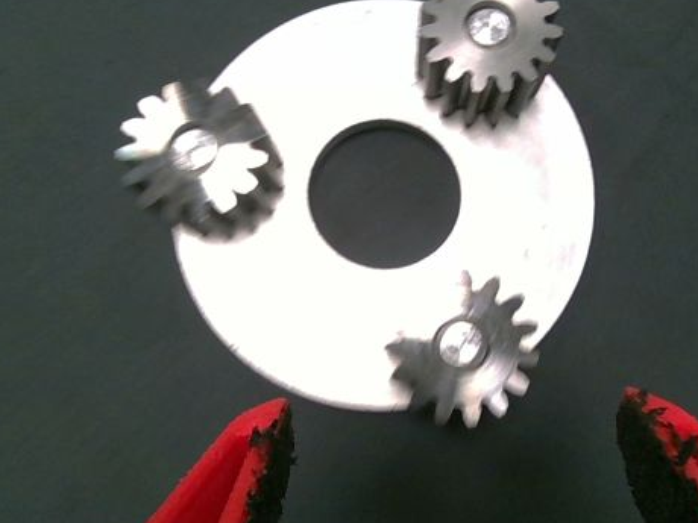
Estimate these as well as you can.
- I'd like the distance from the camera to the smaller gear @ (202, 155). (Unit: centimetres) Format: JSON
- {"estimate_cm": 17}
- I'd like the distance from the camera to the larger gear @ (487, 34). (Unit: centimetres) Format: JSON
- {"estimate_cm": 17}
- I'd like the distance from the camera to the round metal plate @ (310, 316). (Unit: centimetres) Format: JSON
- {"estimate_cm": 19}
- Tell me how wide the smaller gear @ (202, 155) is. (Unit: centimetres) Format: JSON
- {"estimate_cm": 4}
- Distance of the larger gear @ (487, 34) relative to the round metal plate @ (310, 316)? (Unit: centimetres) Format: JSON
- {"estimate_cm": 10}
